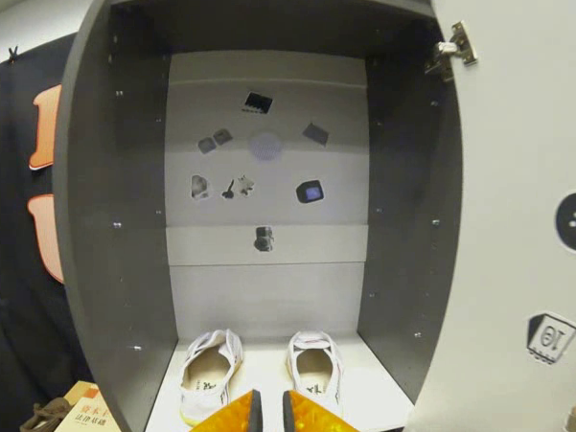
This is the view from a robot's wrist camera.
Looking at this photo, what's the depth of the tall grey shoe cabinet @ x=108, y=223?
27.2 cm
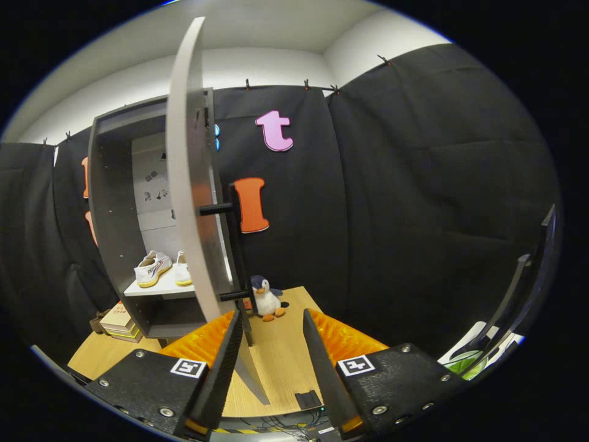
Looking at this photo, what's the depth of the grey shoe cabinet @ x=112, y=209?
42.4 cm
